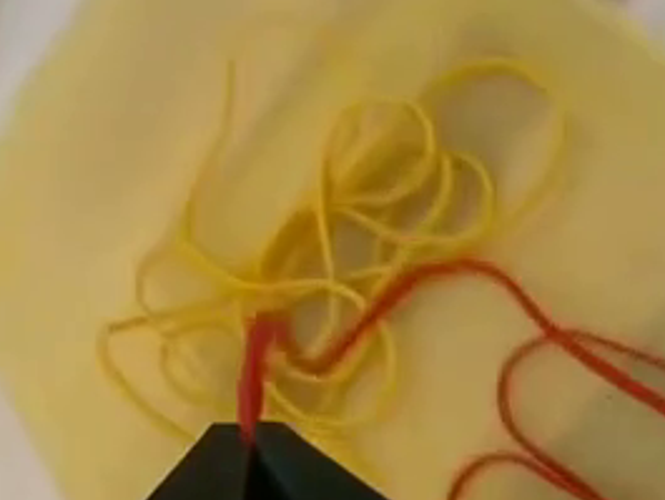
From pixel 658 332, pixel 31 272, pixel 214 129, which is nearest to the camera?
pixel 658 332

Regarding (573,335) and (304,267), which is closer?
(573,335)

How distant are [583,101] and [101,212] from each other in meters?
0.14

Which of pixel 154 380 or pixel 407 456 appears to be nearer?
pixel 407 456

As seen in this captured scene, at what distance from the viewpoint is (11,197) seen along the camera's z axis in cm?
26.7

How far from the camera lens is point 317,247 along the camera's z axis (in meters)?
0.21

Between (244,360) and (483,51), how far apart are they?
0.307ft

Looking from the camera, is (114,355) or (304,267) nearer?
(304,267)

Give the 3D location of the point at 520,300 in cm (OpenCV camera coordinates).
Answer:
(3.9, 1.1, 18.5)

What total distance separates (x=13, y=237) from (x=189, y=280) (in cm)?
7.8

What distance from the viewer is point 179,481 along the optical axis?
8.2 centimetres

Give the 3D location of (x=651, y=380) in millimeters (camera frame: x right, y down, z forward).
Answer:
(61, 26, 171)

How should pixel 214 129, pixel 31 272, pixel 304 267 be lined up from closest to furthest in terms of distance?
pixel 304 267, pixel 214 129, pixel 31 272

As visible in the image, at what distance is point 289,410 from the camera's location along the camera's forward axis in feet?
0.67

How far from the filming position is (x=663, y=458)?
16.8cm

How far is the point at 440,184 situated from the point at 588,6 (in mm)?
47

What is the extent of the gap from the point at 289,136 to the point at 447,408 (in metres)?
0.08

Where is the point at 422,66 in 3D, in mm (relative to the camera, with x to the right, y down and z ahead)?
(20, -43, 205)

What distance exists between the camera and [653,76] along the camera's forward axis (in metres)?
0.18

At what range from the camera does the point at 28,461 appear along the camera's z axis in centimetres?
24.5

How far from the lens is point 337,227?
20.6cm

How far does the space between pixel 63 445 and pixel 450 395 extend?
0.403 feet

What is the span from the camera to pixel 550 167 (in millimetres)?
187
